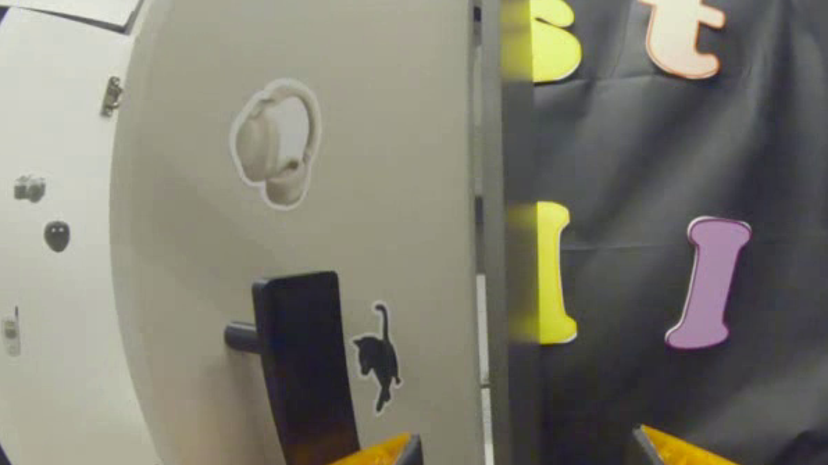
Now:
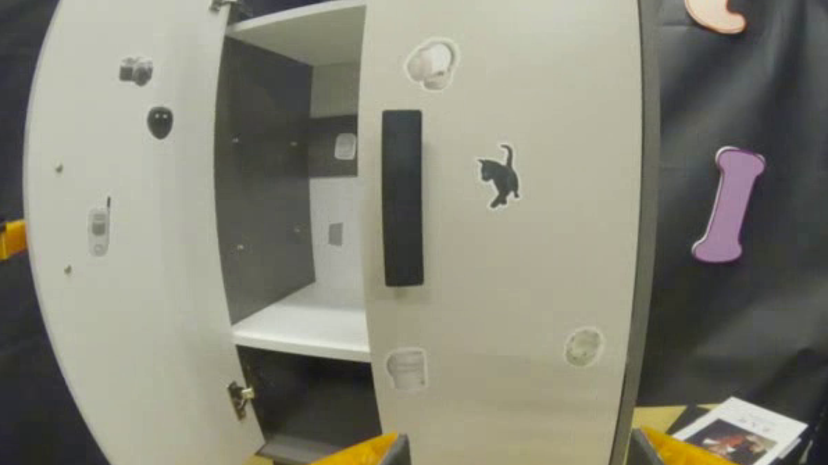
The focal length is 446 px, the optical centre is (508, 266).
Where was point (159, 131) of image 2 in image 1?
[56, 244]
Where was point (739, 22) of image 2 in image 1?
[712, 64]
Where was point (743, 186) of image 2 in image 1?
[725, 260]
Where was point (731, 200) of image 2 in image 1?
[711, 277]
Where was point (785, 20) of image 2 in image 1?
[768, 55]
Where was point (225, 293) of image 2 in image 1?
[138, 390]
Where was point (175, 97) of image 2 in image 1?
[69, 210]
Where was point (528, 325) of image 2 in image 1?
out of view
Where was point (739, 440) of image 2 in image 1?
out of view
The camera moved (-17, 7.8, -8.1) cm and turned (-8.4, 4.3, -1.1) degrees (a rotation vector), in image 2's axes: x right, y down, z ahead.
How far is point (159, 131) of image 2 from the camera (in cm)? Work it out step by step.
Match in image 1: (56, 244)
Lens distortion: too large to triangulate
Depth: about 33.0 cm
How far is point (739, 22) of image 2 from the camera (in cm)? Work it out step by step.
Match in image 1: (712, 64)
Lens distortion: too large to triangulate
Depth: about 78.5 cm
